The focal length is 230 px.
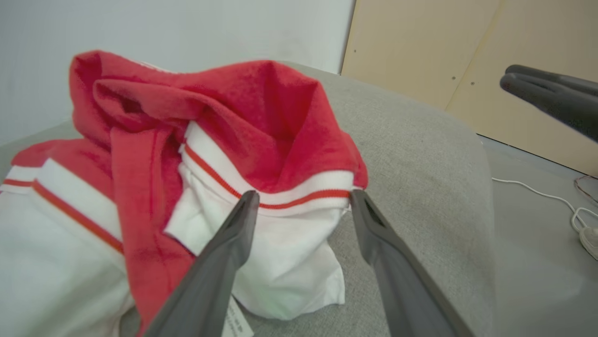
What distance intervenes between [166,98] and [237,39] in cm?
66.3

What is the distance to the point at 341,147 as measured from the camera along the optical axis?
10.4cm

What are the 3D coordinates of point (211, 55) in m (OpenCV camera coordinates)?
(-0.232, -0.286, 0.613)

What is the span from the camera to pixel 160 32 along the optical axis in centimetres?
48.2

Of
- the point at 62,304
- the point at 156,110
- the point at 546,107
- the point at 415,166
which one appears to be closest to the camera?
the point at 62,304

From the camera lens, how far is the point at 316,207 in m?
0.098

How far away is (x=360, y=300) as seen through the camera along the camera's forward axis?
0.136 meters

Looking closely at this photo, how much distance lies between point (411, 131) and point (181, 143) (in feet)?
1.005

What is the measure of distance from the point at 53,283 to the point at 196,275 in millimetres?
65

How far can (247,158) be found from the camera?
0.117 metres

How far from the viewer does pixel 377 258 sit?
7.5 cm

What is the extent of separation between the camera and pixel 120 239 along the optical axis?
0.089m

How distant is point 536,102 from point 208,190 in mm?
240

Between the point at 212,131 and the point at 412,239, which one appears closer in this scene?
the point at 212,131

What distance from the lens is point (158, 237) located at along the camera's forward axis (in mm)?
96

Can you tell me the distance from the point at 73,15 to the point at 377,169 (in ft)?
1.734

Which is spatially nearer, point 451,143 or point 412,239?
point 412,239

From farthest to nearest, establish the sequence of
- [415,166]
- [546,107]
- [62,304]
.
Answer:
1. [415,166]
2. [546,107]
3. [62,304]

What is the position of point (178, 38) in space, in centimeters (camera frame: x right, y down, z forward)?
(-27.6, -28.4, 51.9)

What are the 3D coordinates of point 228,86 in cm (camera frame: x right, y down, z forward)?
(-3.3, -3.5, 10.8)

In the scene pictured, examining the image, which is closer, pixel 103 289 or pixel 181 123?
pixel 103 289

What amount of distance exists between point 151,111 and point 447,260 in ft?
0.705

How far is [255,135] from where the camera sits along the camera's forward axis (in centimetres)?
11.6
